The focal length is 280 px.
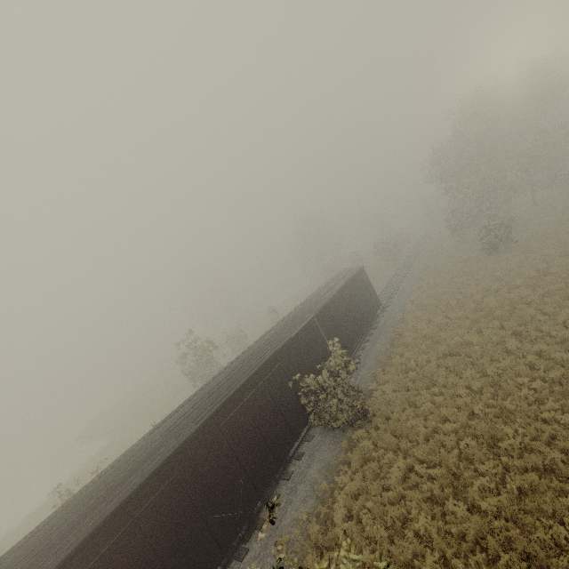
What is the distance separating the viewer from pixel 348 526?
946 centimetres

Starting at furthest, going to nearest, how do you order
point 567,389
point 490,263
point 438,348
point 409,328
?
point 490,263
point 409,328
point 438,348
point 567,389

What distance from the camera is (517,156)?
3078 cm

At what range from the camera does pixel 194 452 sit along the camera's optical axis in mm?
9148

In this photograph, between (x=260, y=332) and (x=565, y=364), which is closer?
(x=565, y=364)

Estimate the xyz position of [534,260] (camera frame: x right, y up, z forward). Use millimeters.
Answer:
(18075, 1702, 20547)

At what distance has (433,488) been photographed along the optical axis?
9.24 m

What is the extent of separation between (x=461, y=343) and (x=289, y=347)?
9.98 metres

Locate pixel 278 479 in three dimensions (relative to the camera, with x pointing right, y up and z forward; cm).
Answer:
(-25, -840, 1224)

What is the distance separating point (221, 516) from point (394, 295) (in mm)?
23689

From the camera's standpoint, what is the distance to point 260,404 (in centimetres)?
1159

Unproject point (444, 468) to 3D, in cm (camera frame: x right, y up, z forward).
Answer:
(526, -605, 933)

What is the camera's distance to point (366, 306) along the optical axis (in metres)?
21.5

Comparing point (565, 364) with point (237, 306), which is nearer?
point (565, 364)

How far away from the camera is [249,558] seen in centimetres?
964

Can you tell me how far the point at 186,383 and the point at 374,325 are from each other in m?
26.4

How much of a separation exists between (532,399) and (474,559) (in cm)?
601

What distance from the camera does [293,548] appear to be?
31.1 ft

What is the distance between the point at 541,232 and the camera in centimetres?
2533

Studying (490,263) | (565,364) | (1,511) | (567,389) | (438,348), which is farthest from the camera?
(1,511)

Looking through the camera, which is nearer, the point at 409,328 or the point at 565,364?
the point at 565,364
